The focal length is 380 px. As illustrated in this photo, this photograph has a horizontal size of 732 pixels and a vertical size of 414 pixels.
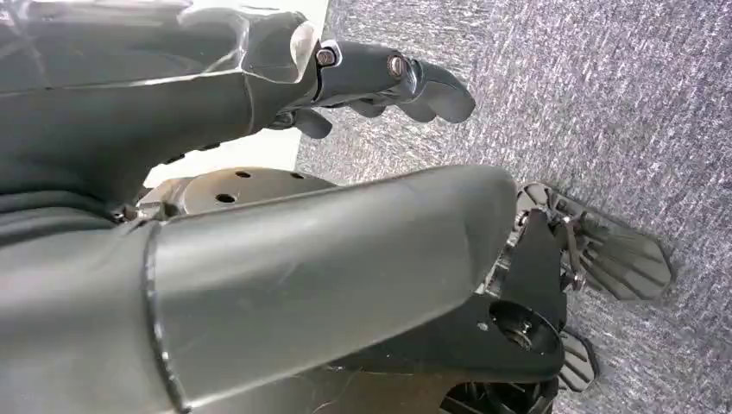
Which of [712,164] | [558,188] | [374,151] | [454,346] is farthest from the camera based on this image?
[374,151]

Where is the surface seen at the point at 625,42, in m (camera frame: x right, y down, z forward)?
(0.336, -0.214, 0.479)

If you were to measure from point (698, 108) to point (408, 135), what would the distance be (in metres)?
0.435

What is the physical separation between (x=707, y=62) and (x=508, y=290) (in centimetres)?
38.8

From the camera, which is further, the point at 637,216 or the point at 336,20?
the point at 336,20

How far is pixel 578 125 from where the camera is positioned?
522 millimetres

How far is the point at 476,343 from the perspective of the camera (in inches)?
8.19

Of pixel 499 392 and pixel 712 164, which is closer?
pixel 499 392

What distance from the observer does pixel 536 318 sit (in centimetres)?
25.3

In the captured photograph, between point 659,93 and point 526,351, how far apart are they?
1.387 feet

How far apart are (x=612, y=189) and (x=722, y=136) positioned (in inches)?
4.71

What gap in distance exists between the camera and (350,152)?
2.873 ft

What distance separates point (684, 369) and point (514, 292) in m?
0.331

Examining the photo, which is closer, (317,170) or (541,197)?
(541,197)

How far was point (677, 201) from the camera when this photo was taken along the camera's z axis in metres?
0.444

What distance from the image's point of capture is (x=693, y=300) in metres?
0.430

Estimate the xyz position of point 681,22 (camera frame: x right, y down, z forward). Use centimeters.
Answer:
(37.3, -21.9, 43.9)

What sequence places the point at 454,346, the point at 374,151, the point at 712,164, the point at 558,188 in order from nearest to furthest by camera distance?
the point at 454,346
the point at 712,164
the point at 558,188
the point at 374,151

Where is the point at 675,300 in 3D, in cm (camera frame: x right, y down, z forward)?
(37.0, 11.0, 44.2)

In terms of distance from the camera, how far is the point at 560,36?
53.5 centimetres

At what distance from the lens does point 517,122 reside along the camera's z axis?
58.6 cm

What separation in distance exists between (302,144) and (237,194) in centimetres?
86.8

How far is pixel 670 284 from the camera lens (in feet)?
1.463
